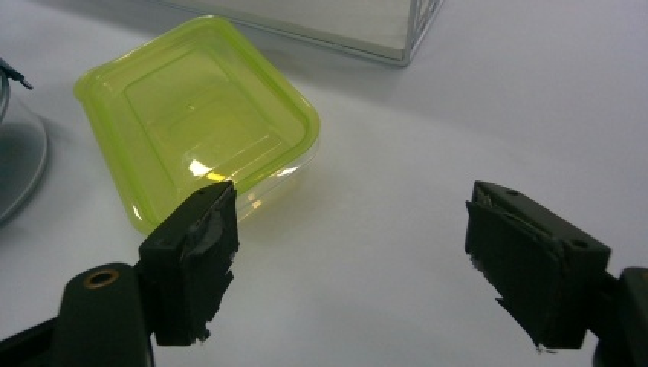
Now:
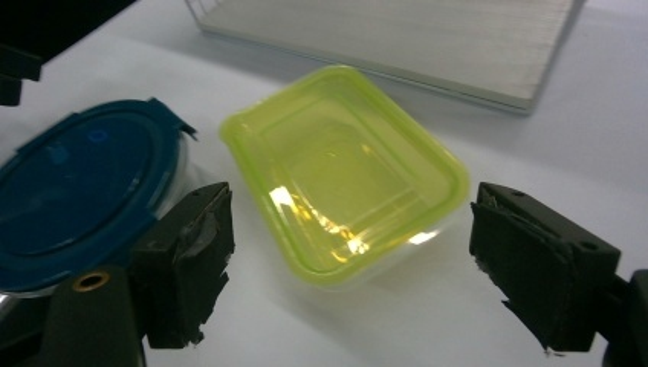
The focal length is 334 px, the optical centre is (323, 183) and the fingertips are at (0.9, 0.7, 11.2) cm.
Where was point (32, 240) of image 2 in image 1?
out of view
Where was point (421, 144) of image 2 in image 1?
[280, 93]
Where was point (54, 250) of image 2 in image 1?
out of view
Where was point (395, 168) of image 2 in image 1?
[257, 117]
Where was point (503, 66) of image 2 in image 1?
[382, 18]
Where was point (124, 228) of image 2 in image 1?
out of view
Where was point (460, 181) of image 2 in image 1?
[310, 123]
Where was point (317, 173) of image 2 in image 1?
[179, 127]
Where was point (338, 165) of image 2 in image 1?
[202, 118]
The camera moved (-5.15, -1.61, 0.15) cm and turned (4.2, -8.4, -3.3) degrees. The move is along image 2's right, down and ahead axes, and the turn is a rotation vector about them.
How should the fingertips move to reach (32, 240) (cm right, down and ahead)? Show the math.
Same point in image 1: out of view, so can't triangulate
Estimated depth ≈ 19.4 cm
Right of the camera ≈ -17.1 cm
Down from the camera ≈ 3.4 cm
Offset = (right, down, depth) − fingertips = (-17.1, 3.4, 19.4) − (0.9, 0.7, 11.2) = (-18.0, 2.7, 8.2) cm
Is that point where the fingertips would close? no
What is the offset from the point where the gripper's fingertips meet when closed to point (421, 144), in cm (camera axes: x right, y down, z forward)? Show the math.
Same point in image 1: (280, 93)
Lens distortion: small
With the camera's turn undone = (280, 93) rotated by (-4.2, 8.4, 3.3) degrees = (334, 118)
Shift in x = 334 − 421 = -87 px
Pixels from centre = 334 − 323 = 11 px
Depth = (focal length × move right − pixels from centre × move ahead) / shift = (334 × (-5.15) − 11 × 0.15) / (-87) = (-1720.1 − 1.65) / (-87) = -1721.75 / (-87) = 19.8 cm
Right of the camera = (x − centre x) × depth / focal length = (421 − 323) × 19.8 / 334 = 5.8 cm
Down from the camera = (y − centre y) × depth / focal length = (144 − 183) × 19.8 / 334 = -2.3 cm
Offset = (right, down, depth) − fingertips = (5.8, -2.3, 19.8) − (0.9, 0.7, 11.2) = (4.9, -3.0, 8.6) cm
Is that point where the fingertips would close? no
